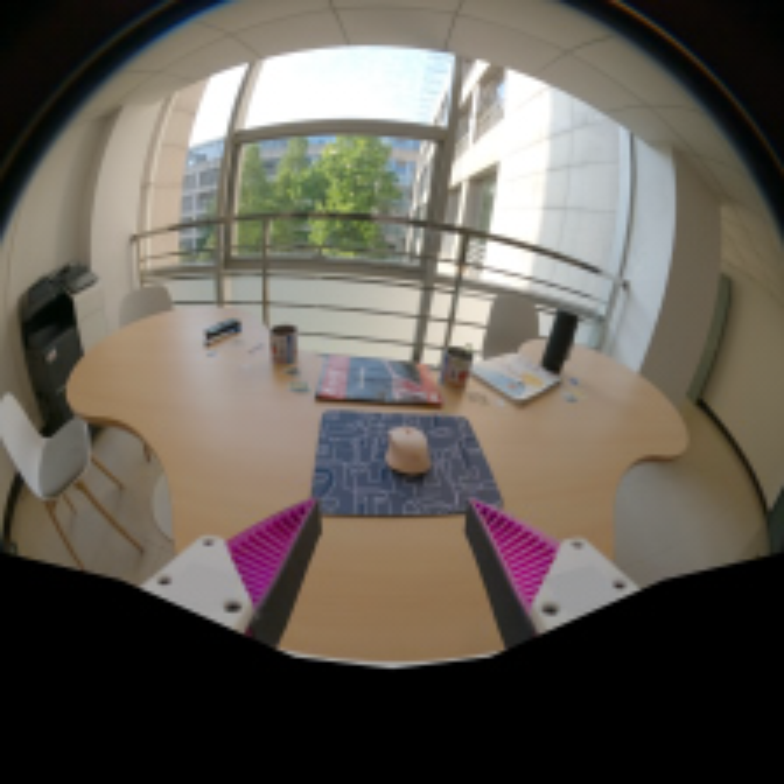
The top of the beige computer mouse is 4.8 centimeters above the table.
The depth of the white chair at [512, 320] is 162.5 centimeters.
